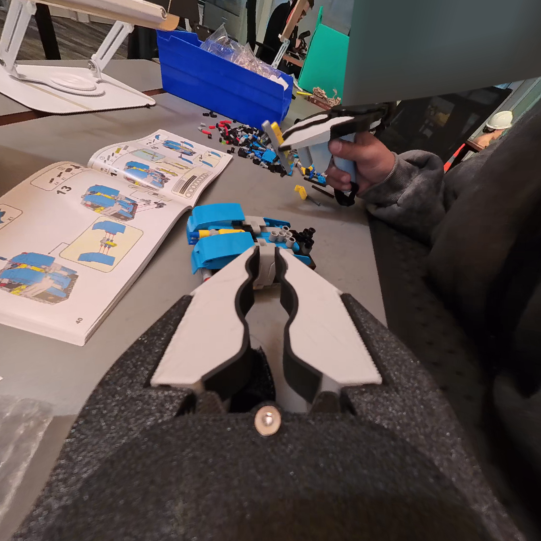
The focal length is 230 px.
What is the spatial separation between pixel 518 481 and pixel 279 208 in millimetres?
344

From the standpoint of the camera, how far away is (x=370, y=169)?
340 millimetres

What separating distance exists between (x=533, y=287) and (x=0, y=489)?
1.076 feet

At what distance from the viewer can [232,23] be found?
471.7 centimetres

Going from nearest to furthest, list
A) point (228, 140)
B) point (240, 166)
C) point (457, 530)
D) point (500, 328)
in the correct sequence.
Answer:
point (457, 530) < point (500, 328) < point (240, 166) < point (228, 140)

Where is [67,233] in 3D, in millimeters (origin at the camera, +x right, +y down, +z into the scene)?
(-170, -31, 195)

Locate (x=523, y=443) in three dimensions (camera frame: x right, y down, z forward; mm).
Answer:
(188, 128, 171)

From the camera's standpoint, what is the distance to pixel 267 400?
0.164 metres

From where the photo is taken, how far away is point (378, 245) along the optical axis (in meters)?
0.348

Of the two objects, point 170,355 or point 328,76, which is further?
point 328,76

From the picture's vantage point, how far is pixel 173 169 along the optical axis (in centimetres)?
30.6

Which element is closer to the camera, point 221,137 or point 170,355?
point 170,355

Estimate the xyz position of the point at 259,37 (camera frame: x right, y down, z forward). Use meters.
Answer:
(-0.216, -4.793, 4.779)

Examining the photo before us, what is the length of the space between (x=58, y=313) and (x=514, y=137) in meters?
0.399

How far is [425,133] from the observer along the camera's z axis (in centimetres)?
123.9

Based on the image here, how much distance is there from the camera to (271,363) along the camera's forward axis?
0.185m

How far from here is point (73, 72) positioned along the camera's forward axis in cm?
43.2

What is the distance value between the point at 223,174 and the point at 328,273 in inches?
8.97

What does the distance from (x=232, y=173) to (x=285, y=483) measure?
1.292ft

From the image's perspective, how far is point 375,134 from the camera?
1361mm

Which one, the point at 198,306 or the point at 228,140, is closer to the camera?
the point at 198,306

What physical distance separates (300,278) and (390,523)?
0.076 m

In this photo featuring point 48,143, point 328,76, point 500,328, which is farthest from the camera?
point 328,76
